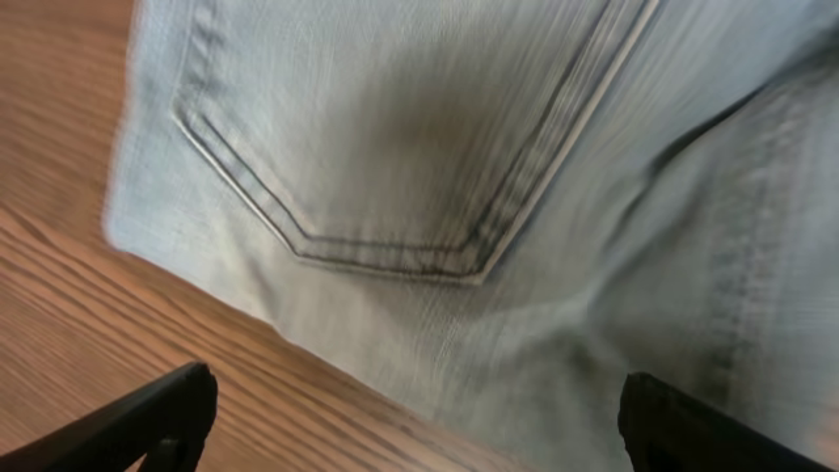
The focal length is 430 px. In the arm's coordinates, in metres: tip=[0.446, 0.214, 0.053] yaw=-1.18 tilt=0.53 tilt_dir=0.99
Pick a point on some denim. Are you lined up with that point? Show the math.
Denim: pixel (500, 189)
Going straight down, the gripper lands at: (468, 330)
Error right in the picture ~ 0.011 m
Error up in the picture ~ 0.050 m
Picture right, in the arm's axes = (cos(yaw), sin(yaw)) = (cos(-1.18), sin(-1.18)) = (0.381, -0.925)
Picture up, in the arm's axes = (-sin(yaw), cos(yaw)) = (0.925, 0.381)
Move = error right * picture right + error up * picture up = 0.011 * (0.381, -0.925) + 0.050 * (0.925, 0.381) = (0.050, 0.009) m
Goal = tip + move = (0.446, 0.214) + (0.050, 0.009) = (0.496, 0.223) m
Length of the move = sqrt(0.050**2 + 0.009**2) = 0.051 m
Lined up (within 0.02 m)? 0.051 >= 0.02, so no
